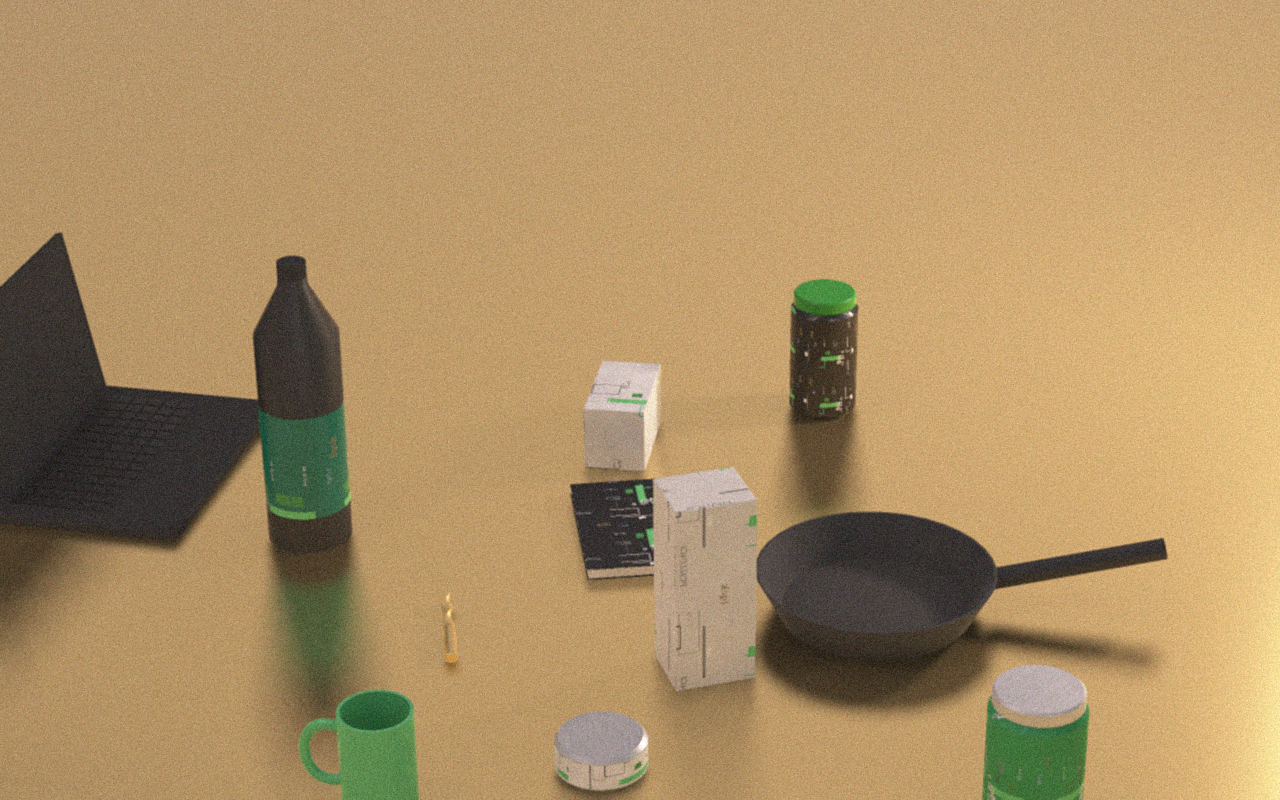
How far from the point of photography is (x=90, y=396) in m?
3.124

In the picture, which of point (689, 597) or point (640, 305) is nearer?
point (689, 597)

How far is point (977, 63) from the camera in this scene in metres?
4.154

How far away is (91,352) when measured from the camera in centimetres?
313.3

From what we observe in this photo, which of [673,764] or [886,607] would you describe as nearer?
[673,764]

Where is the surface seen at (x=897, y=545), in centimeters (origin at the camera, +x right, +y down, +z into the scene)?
(26.4, 14.9, 279.7)

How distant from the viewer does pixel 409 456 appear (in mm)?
3021

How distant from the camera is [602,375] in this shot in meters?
3.034

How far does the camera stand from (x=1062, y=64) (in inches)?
163.24

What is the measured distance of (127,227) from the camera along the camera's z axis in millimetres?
3613

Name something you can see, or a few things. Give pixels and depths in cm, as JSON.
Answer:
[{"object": "jar", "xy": [1036, 735], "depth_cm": 228.3}, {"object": "laptop", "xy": [95, 427], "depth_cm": 306.3}]

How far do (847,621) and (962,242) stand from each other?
3.193 ft

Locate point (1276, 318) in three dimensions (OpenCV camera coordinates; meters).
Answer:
(0.776, -0.099, 3.322)

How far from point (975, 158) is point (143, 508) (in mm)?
1422

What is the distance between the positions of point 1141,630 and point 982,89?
153.7 centimetres

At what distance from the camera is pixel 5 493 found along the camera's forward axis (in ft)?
9.585

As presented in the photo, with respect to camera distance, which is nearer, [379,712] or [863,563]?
[379,712]

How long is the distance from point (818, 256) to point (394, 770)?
4.309ft
